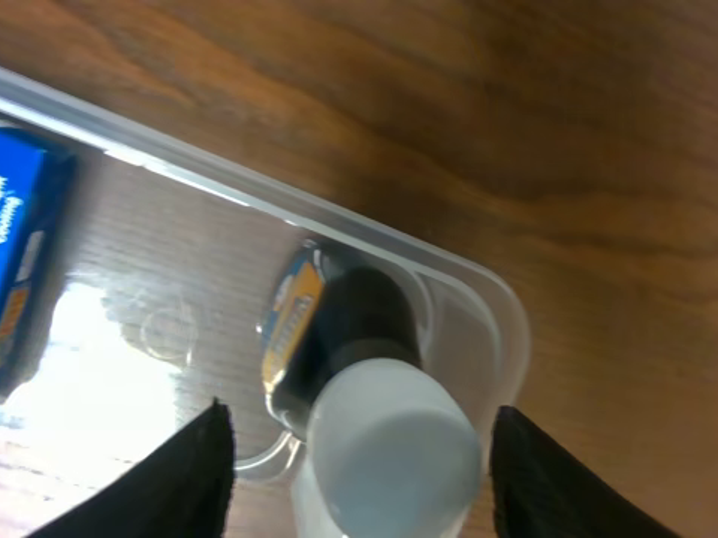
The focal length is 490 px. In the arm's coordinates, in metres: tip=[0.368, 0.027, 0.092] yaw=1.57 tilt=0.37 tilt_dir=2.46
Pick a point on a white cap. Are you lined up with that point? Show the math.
White cap: pixel (391, 441)
Going straight down, the gripper lands at: (360, 444)
Gap right in the image: about 0.002 m
Gap up in the image: about 0.008 m
Image right, in the arm's axes = (cos(yaw), sin(yaw)) = (cos(1.57), sin(1.57)) = (0.001, 1.000)
Image up, in the arm's axes = (-sin(yaw), cos(yaw)) = (-1.000, 0.001)
Move = gap right * image right + gap up * image up = 0.002 * (0.001, 1.000) + 0.008 * (-1.000, 0.001) = (-0.008, 0.002) m
Goal = tip + move = (0.368, 0.027) + (-0.008, 0.002) = (0.360, 0.029) m
Length of the move = sqrt((-0.008)^2 + 0.002^2) = 0.008 m
Lined up (within 0.02 m)? 0.008 < 0.02, so yes
